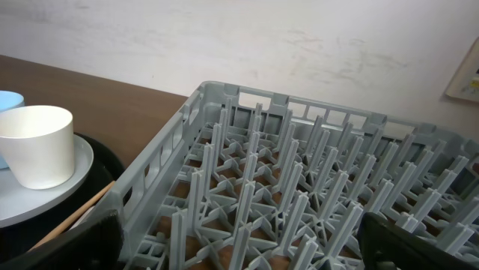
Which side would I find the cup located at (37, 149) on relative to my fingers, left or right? left
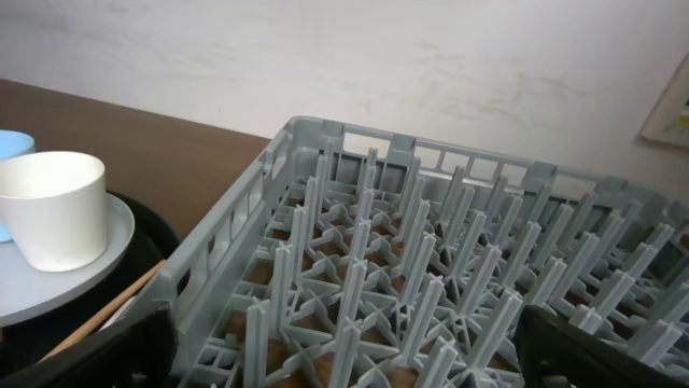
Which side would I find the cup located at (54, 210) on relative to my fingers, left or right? left
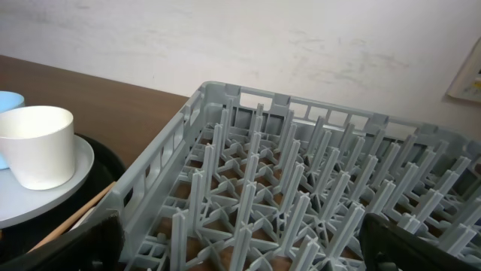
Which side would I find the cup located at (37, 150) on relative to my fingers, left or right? left
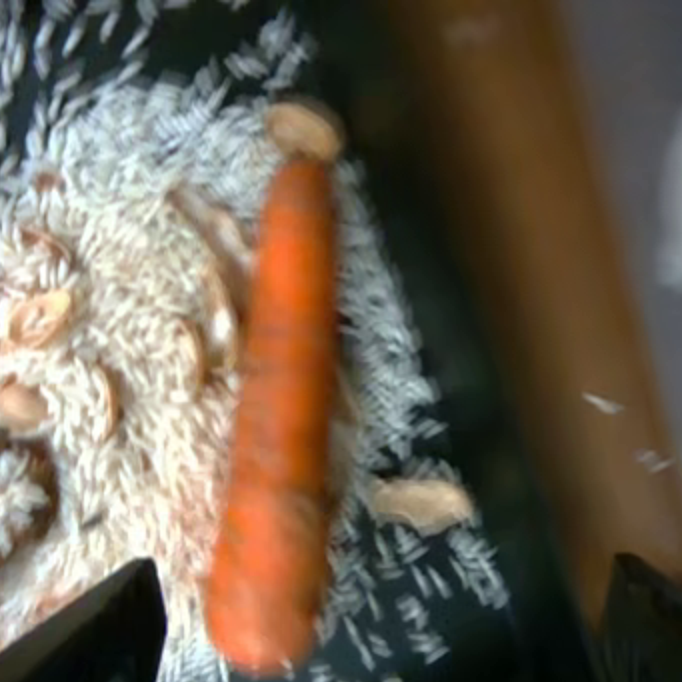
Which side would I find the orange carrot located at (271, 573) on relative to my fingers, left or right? left
